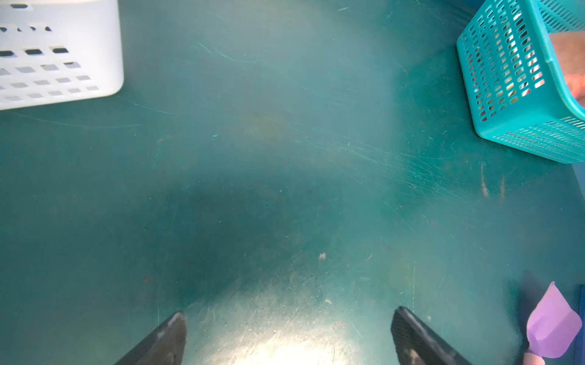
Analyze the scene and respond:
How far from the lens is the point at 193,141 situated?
180 mm

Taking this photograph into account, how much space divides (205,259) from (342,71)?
0.256 meters

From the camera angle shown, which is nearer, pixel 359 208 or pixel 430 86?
pixel 359 208

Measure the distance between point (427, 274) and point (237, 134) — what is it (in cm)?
25.5

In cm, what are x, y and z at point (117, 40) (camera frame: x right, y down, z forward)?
(-11.7, -9.7, 13.9)

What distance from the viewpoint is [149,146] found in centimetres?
16.7

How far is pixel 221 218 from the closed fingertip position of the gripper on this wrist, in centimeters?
10.3

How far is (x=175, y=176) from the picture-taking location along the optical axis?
0.169 meters

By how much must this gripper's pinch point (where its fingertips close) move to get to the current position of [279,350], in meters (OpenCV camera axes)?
(-0.008, 0.069, 0.073)

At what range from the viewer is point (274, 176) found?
7.80 inches

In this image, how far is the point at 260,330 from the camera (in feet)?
0.544

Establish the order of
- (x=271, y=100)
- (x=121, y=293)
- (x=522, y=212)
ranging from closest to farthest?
(x=121, y=293)
(x=271, y=100)
(x=522, y=212)

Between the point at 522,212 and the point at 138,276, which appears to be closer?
the point at 138,276

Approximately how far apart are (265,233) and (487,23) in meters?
0.440

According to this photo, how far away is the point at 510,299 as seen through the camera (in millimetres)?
276

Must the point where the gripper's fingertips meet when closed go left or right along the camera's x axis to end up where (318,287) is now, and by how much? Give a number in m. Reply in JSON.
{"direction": "right", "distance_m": 0.028}

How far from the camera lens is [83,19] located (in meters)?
0.106

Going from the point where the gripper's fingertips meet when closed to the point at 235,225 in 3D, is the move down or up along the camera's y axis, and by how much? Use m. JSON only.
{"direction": "up", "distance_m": 0.025}

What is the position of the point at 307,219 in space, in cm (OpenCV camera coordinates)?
(1.8, 2.4, 20.0)

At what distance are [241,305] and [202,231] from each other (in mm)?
64

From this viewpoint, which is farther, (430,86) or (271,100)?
(430,86)

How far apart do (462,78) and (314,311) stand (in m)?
0.434

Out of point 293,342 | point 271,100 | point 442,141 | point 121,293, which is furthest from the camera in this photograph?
point 442,141

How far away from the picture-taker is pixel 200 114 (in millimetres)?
187

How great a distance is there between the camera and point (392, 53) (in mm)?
304

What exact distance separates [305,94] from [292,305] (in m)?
0.205

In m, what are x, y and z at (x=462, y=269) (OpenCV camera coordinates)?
(0.218, 0.090, 0.257)
